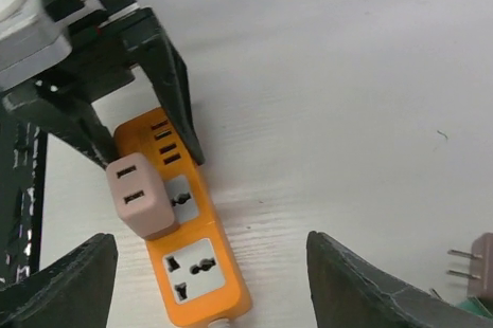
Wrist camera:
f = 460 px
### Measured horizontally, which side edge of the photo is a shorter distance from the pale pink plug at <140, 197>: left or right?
left

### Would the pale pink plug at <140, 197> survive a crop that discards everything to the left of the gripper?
no

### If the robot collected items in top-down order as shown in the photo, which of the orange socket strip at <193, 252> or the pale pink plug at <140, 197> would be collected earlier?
the pale pink plug

